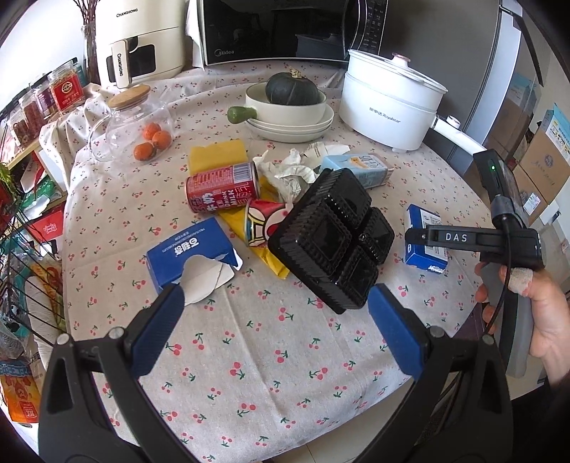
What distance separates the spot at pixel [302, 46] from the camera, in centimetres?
Its depth is about 37.5 centimetres.

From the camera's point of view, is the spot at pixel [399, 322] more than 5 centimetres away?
Yes

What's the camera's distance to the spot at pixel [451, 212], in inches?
The depth is 11.8 inches.

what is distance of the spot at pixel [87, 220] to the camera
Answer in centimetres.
25.4 centimetres from the camera.

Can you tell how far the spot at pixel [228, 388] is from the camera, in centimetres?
It's 15.7 centimetres away.

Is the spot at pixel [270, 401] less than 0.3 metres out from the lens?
Yes

